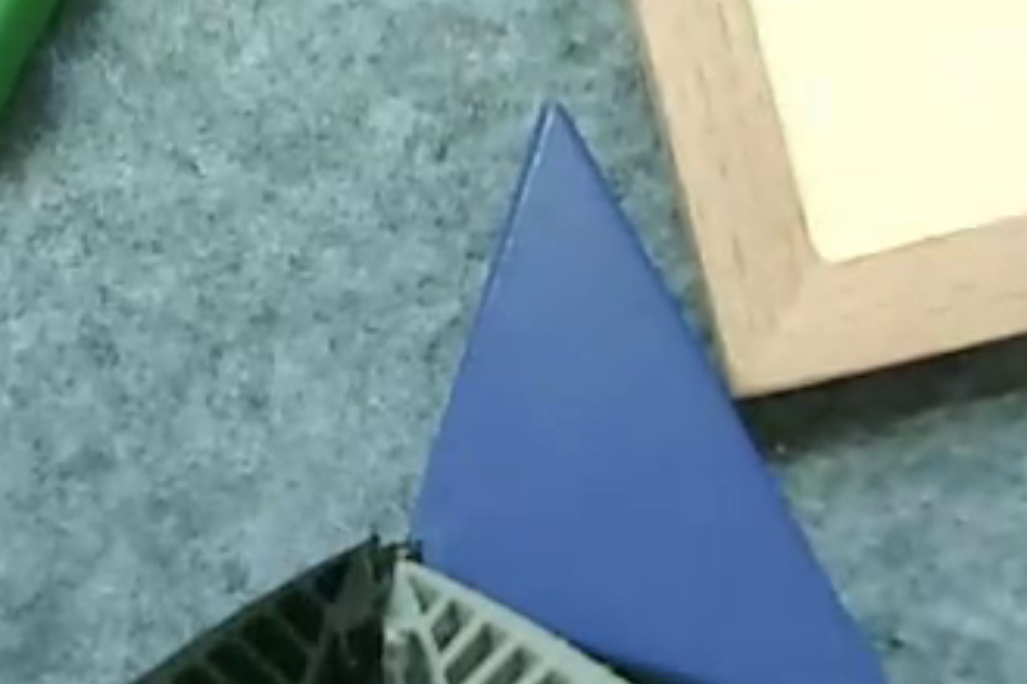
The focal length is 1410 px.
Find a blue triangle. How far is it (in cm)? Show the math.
Position in the image: (600, 495)
Endpoints: (465, 579), (740, 426)
Apparent size = sqrt((740 - 465)^2 + (579 - 426)^2) = 315 px
True size: about 2.8 cm
Distance from the camera = focal length * true size / apparent size = 1410 * 2.8 / 315 = 12.5 cm
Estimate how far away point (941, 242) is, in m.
0.124
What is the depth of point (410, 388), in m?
0.136
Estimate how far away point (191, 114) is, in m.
0.141
